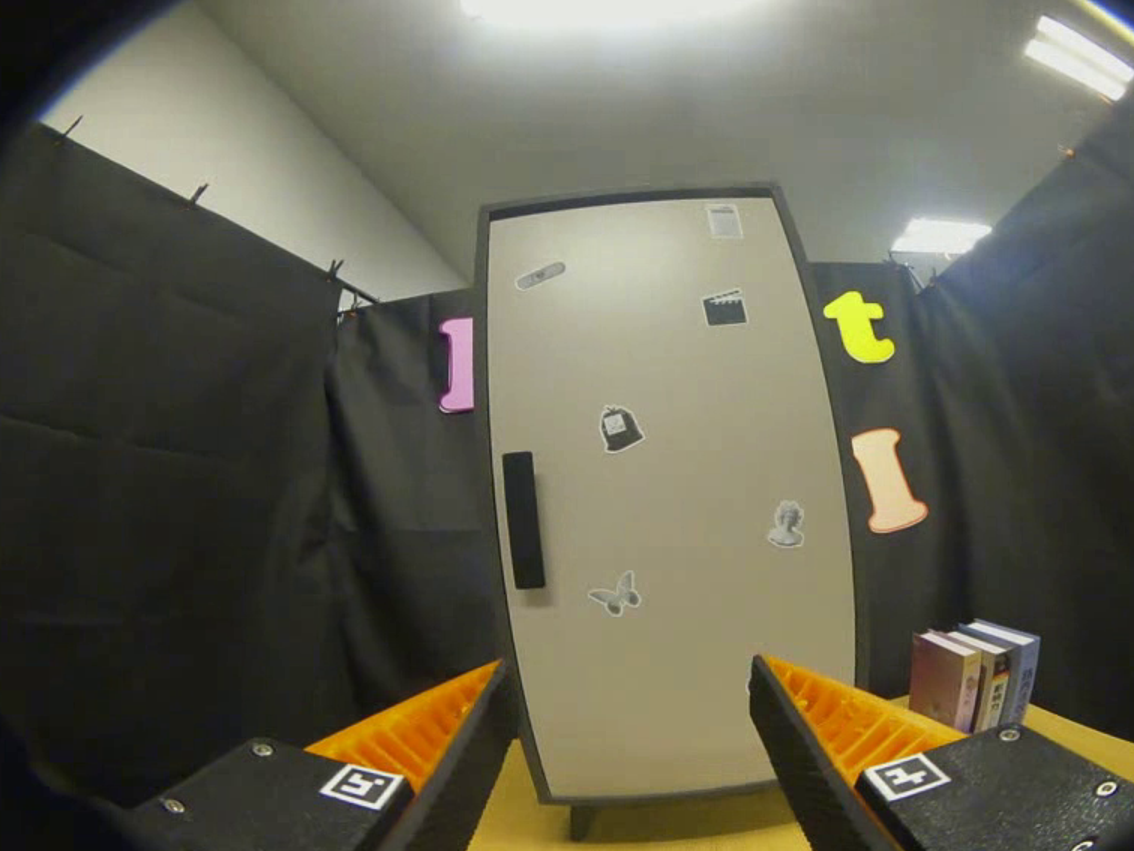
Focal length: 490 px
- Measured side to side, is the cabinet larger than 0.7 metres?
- No
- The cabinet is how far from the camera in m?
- Depth: 0.475 metres.
